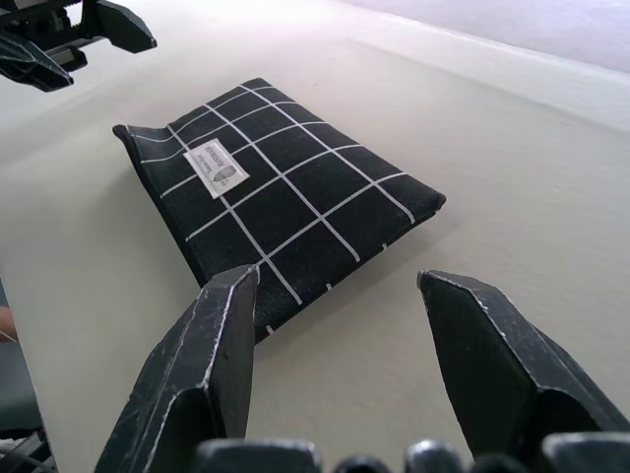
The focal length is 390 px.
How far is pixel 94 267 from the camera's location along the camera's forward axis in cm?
25.5

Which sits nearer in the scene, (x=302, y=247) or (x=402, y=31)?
(x=302, y=247)

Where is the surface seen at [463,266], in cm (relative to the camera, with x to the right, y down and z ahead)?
(7.5, 1.5, 18.9)

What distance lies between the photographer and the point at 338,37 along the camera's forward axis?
0.365 meters

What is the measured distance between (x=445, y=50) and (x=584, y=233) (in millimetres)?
198

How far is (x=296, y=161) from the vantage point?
232 millimetres

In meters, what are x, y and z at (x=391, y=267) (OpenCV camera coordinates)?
(0.042, 0.016, 0.200)

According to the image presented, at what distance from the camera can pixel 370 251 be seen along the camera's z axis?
18.3 centimetres

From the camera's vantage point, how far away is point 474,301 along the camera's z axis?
75 millimetres

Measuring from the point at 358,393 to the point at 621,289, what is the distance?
4.78 inches

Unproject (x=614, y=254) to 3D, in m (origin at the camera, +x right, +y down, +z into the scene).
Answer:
(0.139, 0.009, 0.175)

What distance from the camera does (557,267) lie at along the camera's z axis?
0.582 ft

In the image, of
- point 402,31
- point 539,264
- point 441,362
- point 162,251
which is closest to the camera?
point 441,362

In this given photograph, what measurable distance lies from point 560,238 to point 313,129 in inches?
6.07

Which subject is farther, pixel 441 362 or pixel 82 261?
pixel 82 261

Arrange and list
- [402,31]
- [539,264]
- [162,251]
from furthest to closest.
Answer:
1. [402,31]
2. [162,251]
3. [539,264]

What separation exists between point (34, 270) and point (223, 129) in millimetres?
163

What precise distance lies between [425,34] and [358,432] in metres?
0.322

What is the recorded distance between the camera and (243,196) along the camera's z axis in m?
0.224

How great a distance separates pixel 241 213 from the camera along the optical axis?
0.216m

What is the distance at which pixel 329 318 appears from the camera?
191 mm

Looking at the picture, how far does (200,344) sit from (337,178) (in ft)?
0.534
